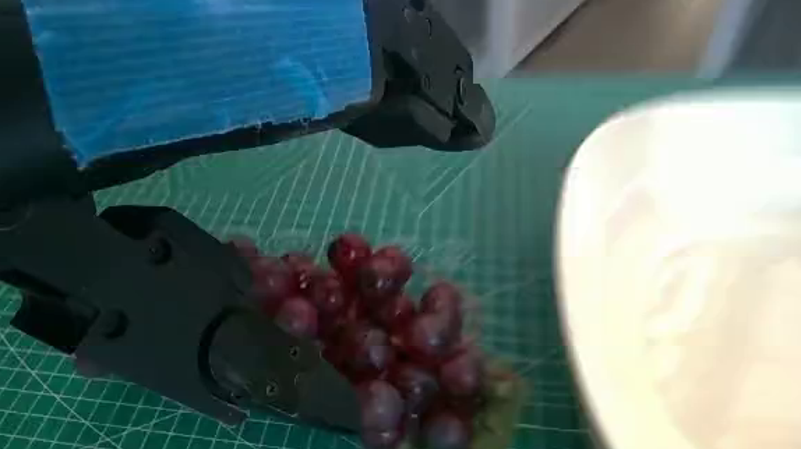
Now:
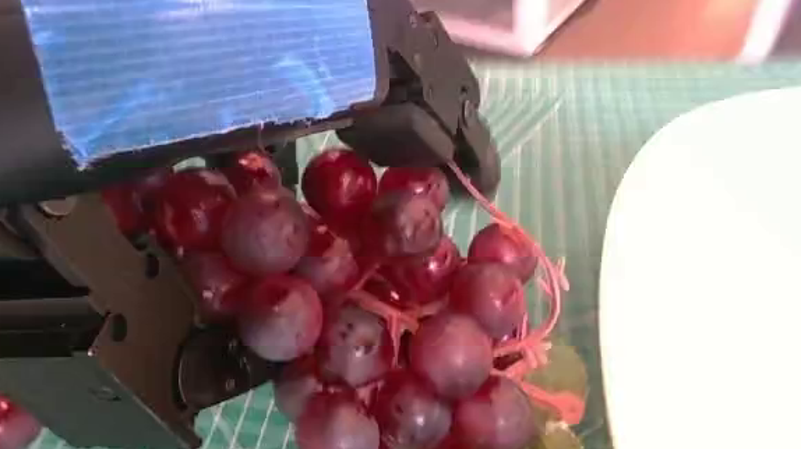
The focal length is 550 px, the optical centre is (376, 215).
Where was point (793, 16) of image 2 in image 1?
[739, 48]
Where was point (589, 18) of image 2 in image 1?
[557, 48]
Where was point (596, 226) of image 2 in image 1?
[551, 207]
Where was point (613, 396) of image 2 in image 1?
[554, 301]
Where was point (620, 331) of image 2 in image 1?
[560, 259]
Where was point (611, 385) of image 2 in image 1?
[553, 294]
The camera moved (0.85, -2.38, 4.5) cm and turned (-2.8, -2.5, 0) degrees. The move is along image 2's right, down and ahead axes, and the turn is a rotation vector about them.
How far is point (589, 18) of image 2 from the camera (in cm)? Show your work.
Match in image 1: (557, 48)
Lens distortion: small
Without the rotation = (557, 48) rotated by (2.8, 2.5, 0) degrees = (587, 15)
Shift in y = 15 − 18 = -3 px, too small to triangulate
Depth by eye ≈ 193.2 cm
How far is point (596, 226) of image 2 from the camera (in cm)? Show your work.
Match in image 1: (551, 207)
Lens distortion: small
Without the rotation = (551, 207) rotated by (2.8, 2.5, 0) degrees = (578, 180)
Shift in y = 180 − 226 = -46 px
Pixels from centre = 180 − 215 = -35 px
Depth = (focal length × move down − pixels from centre × move ahead) / shift = (550 × (-2.38) − (-35) × 4.5) / (-46) = (-1309 − (-157.5)) / (-46) = -1151.5 / (-46) = 25.0 cm
